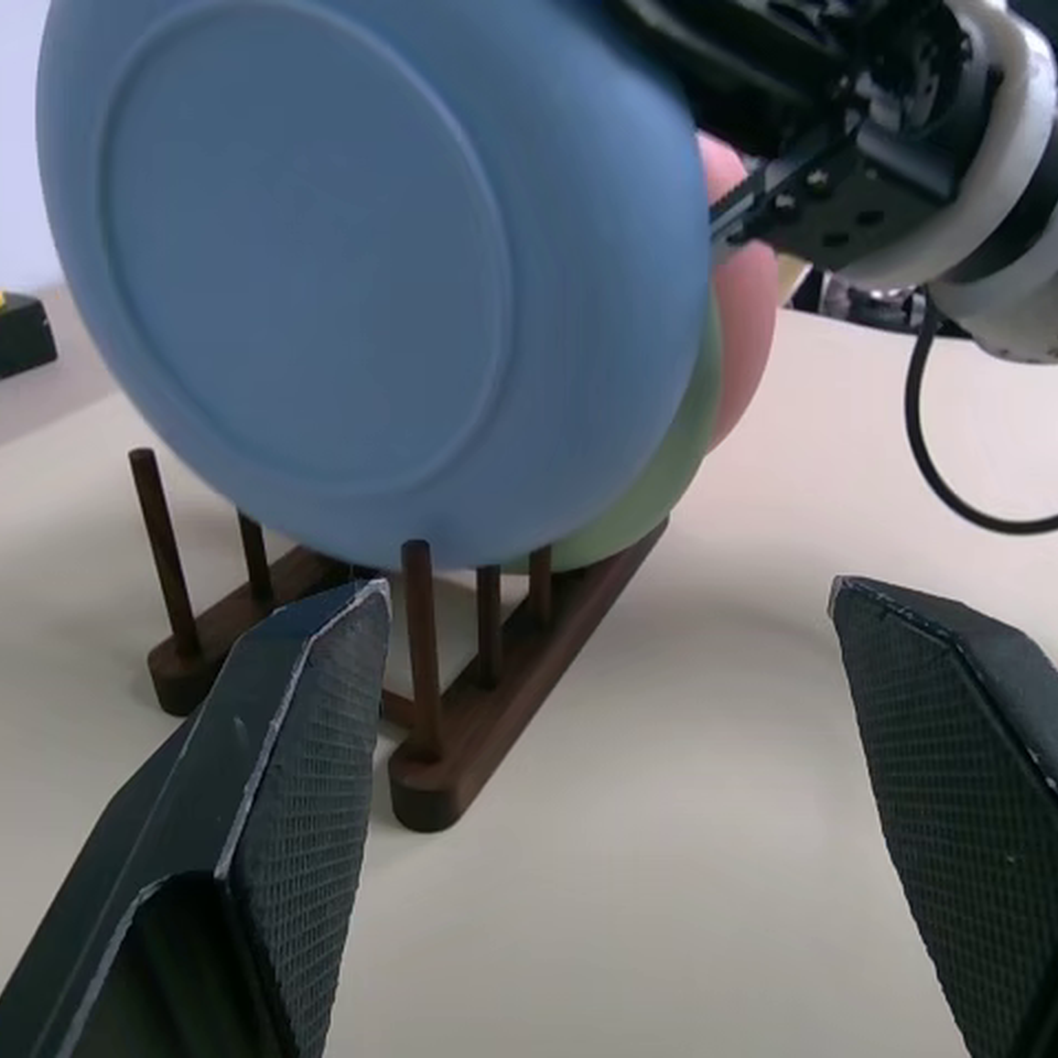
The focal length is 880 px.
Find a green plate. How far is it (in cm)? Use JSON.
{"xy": [631, 527], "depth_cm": 30.4}
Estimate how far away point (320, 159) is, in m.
0.19
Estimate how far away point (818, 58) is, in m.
0.19
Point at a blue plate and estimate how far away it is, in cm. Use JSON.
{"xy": [382, 243], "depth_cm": 19.4}
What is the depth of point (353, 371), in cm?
21.6
